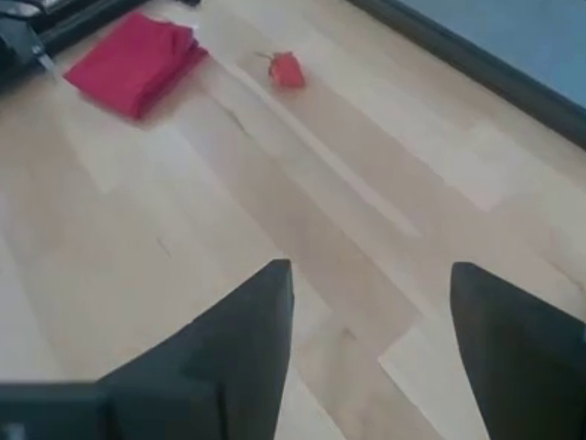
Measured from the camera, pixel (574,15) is 163 cm away.
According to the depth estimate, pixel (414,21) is 47 cm from the camera.
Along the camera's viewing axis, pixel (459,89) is 45 cm out.
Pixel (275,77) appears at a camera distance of 48 cm.
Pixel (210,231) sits 43 cm from the camera.
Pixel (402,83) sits 47 cm from the camera.
